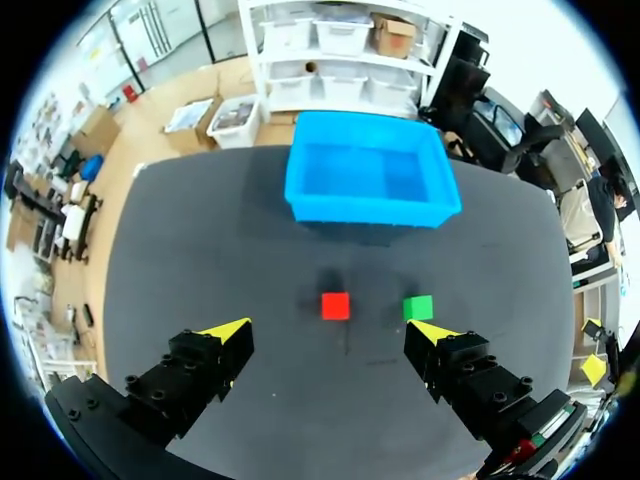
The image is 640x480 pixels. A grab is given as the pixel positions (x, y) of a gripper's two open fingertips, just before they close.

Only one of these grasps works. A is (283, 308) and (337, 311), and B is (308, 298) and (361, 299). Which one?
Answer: B

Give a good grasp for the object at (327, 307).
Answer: [[314, 306], [354, 306]]

